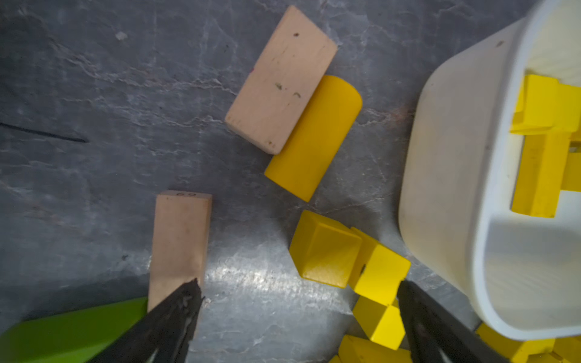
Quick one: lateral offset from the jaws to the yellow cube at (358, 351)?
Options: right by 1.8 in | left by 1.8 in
right by 1.8 in
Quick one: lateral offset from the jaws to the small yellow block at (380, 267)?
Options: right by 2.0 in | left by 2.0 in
right by 2.0 in
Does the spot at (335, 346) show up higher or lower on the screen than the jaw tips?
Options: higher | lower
lower
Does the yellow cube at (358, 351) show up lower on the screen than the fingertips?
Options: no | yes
yes
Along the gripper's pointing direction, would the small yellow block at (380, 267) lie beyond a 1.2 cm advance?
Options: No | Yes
Yes
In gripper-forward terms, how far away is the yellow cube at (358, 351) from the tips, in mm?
13 mm.
